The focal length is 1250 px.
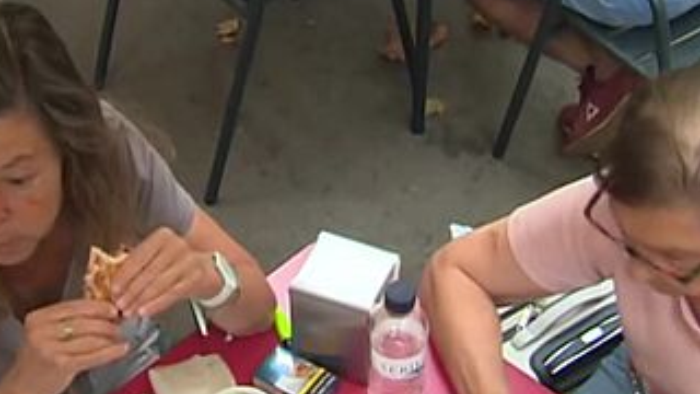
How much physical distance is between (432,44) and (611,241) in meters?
2.18

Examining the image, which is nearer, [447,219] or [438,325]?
[438,325]

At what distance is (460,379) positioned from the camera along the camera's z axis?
184cm

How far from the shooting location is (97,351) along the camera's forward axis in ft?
5.48

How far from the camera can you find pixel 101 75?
3.87 meters

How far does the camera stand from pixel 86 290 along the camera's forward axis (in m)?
1.81

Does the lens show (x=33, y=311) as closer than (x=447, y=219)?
Yes

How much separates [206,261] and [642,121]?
655mm

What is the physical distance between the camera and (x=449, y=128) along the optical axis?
3.73 metres

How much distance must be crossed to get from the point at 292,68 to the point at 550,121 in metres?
0.81

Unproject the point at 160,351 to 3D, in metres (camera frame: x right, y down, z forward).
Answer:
(-0.35, 0.28, 2.28)

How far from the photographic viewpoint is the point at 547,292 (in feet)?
6.63

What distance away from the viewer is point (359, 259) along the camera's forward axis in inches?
71.2

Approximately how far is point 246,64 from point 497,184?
802mm

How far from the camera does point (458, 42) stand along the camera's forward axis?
4.00 meters

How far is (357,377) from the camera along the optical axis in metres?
1.83

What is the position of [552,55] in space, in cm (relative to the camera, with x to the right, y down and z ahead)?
(56, -39, 354)

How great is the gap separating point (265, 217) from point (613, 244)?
1722 mm

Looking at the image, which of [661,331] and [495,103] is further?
[495,103]

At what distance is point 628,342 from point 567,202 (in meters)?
0.25

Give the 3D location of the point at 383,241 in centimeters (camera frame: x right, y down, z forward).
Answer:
(9, 12, 342)
